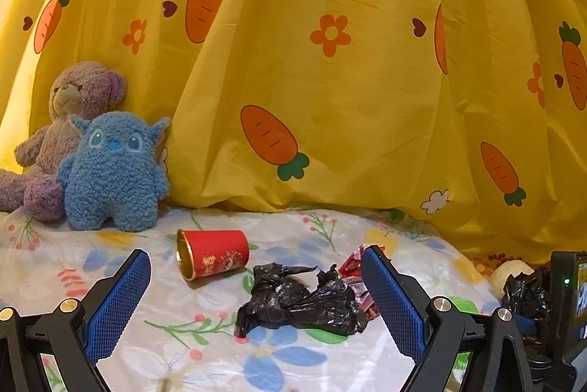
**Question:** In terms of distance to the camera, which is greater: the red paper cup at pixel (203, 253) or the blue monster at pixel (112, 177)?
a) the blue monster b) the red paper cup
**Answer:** a) the blue monster

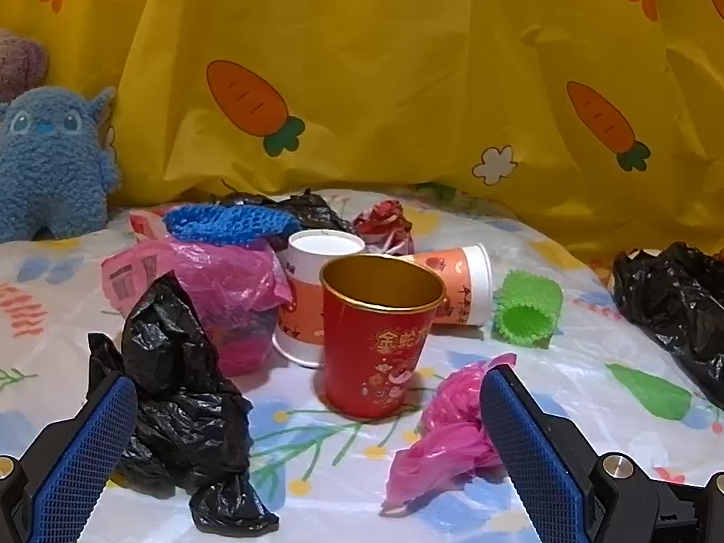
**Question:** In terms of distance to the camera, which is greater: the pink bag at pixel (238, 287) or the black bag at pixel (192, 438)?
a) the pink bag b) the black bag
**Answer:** a) the pink bag

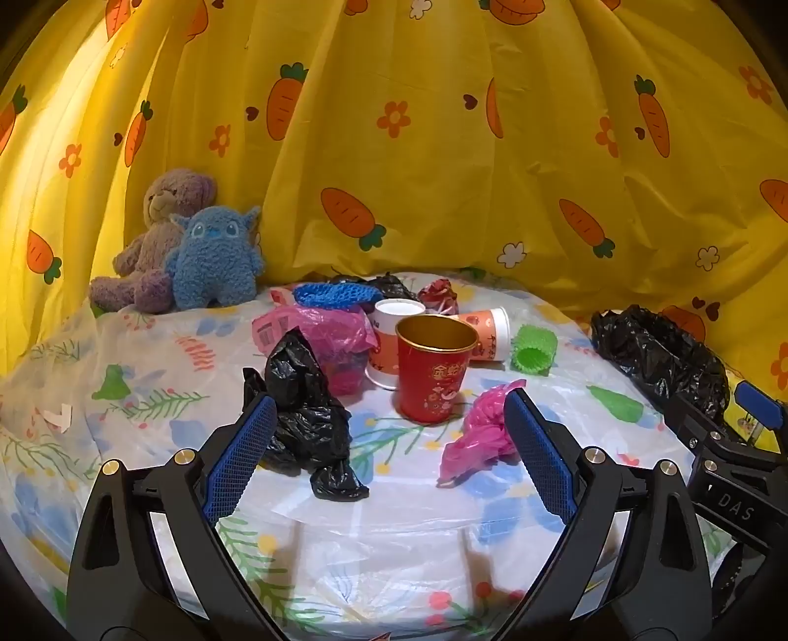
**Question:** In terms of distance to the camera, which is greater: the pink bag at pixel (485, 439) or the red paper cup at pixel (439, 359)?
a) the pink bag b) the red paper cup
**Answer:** b) the red paper cup

